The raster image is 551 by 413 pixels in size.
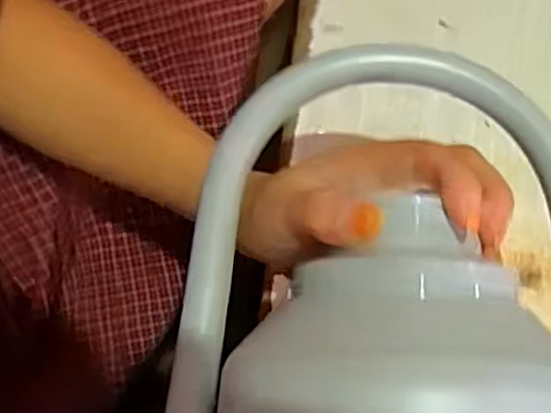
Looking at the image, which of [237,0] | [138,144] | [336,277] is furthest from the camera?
[237,0]

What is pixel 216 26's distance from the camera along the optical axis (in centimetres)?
49.6

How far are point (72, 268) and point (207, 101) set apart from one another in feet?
0.592

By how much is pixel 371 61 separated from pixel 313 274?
0.410 feet

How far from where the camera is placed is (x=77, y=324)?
578mm

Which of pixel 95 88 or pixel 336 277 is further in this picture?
pixel 95 88

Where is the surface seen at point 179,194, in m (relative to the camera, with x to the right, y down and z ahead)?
(-0.055, -0.007, 0.403)

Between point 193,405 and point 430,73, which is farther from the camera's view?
point 430,73

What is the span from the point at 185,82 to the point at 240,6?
0.068 metres

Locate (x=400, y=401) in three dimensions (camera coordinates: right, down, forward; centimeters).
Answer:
(4.1, 6.4, 22.5)

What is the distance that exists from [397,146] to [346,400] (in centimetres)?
12.5

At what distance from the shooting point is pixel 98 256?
58.0cm

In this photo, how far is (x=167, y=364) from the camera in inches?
47.05

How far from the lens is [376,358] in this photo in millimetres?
231

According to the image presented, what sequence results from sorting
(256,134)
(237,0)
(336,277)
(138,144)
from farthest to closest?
(237,0) > (138,144) > (256,134) > (336,277)

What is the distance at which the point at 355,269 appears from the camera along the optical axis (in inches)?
10.83

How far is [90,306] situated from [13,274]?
7.0cm

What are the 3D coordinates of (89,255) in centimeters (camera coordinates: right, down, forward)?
(-15.1, 4.0, 57.9)

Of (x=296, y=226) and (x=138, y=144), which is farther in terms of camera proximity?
(x=138, y=144)

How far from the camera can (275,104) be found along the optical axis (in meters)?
0.337

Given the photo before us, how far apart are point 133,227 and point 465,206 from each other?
0.357 metres

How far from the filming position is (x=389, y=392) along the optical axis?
22.6 centimetres

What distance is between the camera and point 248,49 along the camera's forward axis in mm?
519
